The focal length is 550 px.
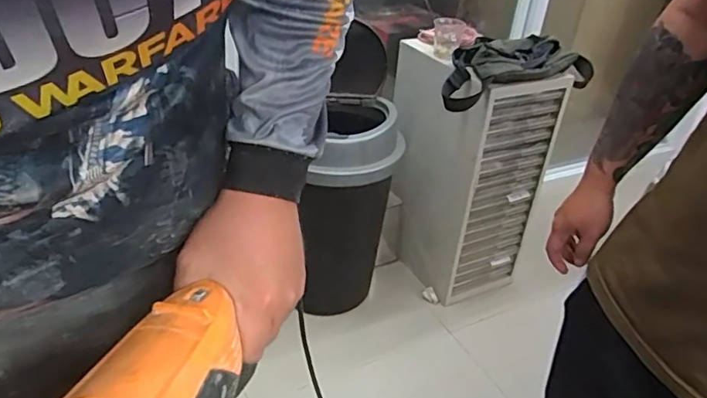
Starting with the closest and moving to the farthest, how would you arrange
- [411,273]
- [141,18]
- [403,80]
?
[141,18]
[403,80]
[411,273]

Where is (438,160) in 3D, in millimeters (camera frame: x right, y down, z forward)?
(243, -111, 1567)

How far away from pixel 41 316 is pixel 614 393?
0.664 meters

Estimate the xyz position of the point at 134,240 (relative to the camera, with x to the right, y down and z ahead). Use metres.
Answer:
(-0.157, 0.030, 0.385)

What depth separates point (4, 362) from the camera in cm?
44.6

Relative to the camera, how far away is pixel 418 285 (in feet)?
5.836

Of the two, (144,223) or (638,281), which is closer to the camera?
(144,223)

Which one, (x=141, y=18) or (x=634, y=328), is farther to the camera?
(x=634, y=328)

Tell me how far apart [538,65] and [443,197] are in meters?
0.436

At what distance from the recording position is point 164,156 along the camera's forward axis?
0.360m

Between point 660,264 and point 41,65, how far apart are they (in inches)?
25.00

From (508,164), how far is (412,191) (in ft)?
1.042

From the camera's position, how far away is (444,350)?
1.576 metres

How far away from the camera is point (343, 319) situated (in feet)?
5.617

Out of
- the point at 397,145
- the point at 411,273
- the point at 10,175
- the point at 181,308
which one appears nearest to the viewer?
the point at 10,175

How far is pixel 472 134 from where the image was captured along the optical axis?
1.415 m

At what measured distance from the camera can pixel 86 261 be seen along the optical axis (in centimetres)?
36.9

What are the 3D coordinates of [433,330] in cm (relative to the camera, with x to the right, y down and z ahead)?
(23.8, 39.0, 163.1)

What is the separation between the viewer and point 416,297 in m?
1.747

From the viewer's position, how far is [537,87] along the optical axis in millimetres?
1428

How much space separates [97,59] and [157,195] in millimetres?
136

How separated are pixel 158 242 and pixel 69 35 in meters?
0.205
